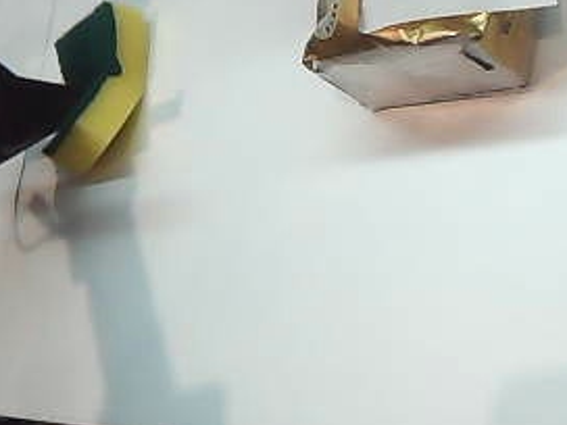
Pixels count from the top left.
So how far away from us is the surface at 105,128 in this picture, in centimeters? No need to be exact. 66 centimeters
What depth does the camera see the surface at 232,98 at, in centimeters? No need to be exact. 59 centimeters
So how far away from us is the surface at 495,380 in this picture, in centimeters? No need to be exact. 40 centimeters
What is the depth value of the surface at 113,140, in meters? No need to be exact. 0.68 meters
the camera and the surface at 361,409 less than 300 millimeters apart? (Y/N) N
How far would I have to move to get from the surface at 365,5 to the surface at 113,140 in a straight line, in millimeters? 297 millimeters
